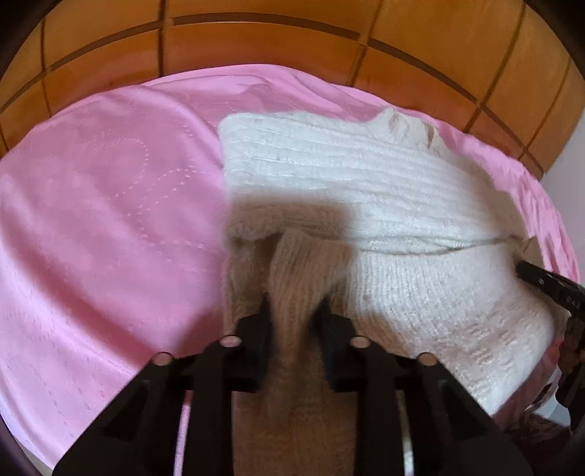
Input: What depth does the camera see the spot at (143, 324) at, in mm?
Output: Roughly 100 millimeters.
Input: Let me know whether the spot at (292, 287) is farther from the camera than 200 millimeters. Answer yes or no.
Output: No
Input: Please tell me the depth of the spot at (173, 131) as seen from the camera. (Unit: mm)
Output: 182 millimeters or so.
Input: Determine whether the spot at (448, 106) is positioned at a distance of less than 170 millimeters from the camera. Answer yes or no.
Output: No
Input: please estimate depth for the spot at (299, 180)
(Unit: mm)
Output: Maybe 162 millimeters.
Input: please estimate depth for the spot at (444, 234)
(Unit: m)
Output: Approximately 0.155 meters.
